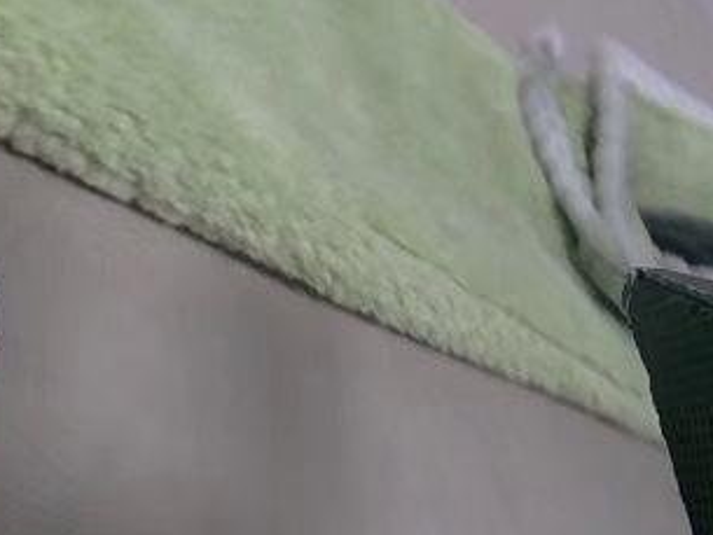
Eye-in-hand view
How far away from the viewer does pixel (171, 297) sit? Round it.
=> 13 centimetres
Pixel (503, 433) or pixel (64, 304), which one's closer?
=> Pixel (64, 304)
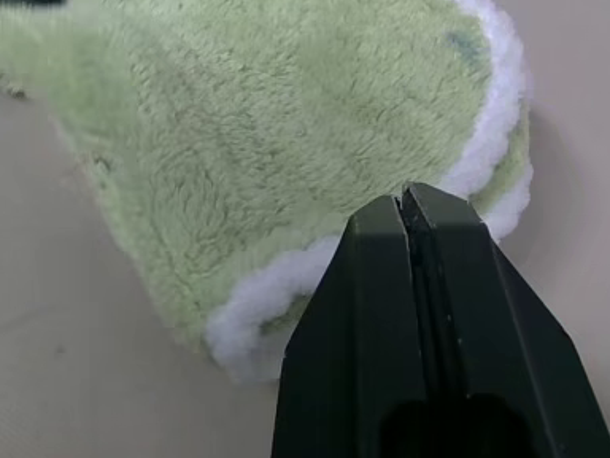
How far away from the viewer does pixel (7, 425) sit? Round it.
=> 13 centimetres
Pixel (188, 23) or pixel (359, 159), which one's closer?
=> Pixel (359, 159)
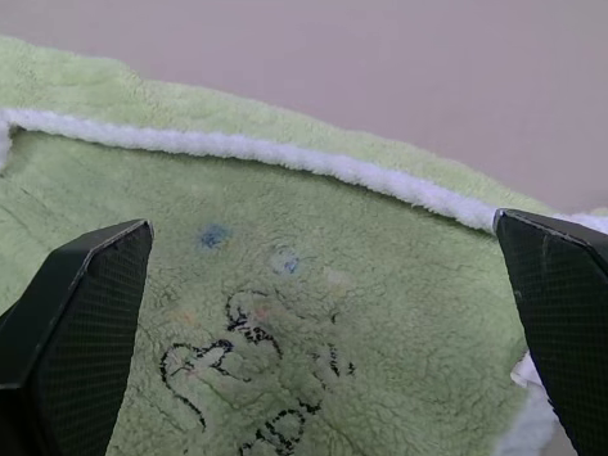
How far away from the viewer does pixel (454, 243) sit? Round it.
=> 17 centimetres
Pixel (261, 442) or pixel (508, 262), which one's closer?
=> Pixel (508, 262)
